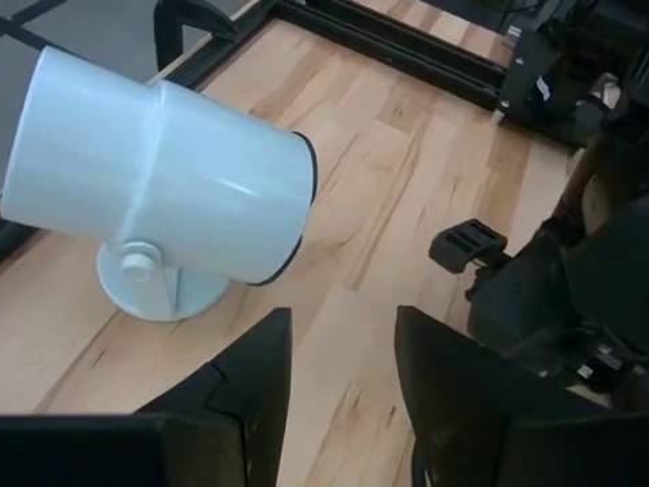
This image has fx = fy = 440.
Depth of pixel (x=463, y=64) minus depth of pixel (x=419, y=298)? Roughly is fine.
My estimate is 0.19 m.
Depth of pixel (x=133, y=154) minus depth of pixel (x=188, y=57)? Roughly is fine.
My estimate is -0.27 m.
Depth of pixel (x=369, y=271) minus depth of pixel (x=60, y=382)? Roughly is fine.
My estimate is 0.10 m.
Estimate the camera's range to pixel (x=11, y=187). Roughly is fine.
It's 0.20 m away.
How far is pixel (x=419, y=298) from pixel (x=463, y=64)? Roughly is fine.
I get 0.35 m.
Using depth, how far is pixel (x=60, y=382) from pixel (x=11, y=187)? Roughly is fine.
Roughly 0.15 m in a straight line.
